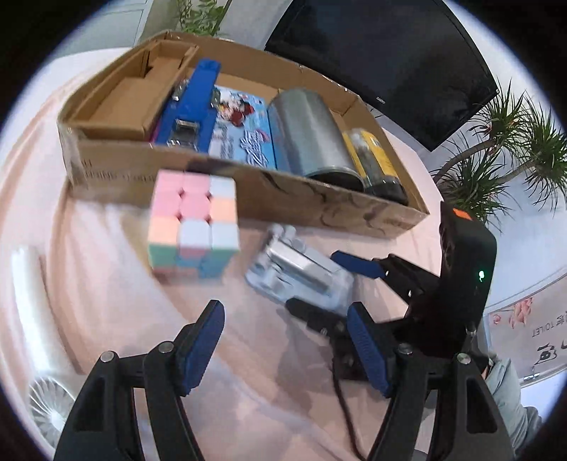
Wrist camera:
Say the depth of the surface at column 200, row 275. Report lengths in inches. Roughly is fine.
7 in
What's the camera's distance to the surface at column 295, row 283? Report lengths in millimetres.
193 mm
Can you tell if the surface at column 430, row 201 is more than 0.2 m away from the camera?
Yes
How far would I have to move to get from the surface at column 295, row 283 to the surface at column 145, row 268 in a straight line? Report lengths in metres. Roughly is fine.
0.13 m
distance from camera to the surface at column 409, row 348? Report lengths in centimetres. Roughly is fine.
7 cm
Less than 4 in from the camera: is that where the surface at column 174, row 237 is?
No
